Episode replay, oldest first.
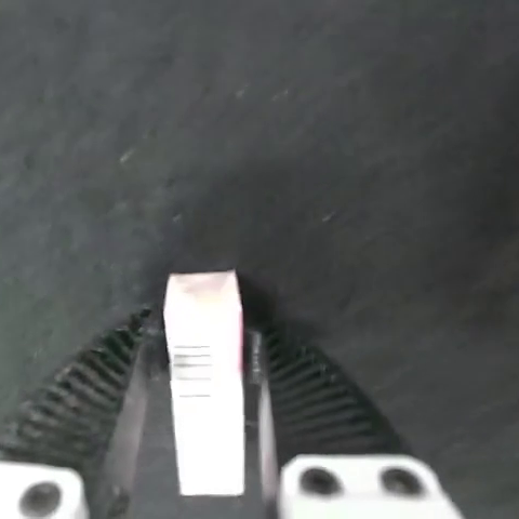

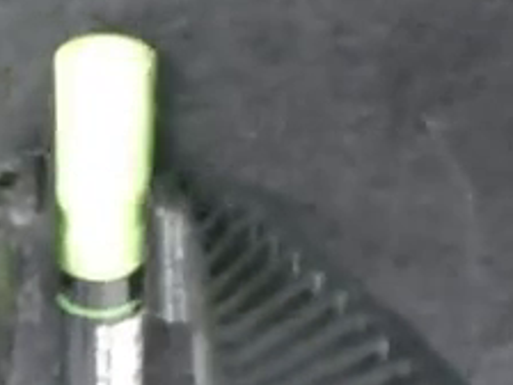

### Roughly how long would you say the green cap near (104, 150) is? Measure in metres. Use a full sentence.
Along its longest axis, the green cap near (104, 150) measures 0.028 m.

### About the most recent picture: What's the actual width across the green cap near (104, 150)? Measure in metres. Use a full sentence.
In reality, the green cap near (104, 150) is 0.011 m wide.

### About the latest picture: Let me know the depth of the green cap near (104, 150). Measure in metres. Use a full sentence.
From where the picture was taken, the green cap near (104, 150) is about 0.111 m away.

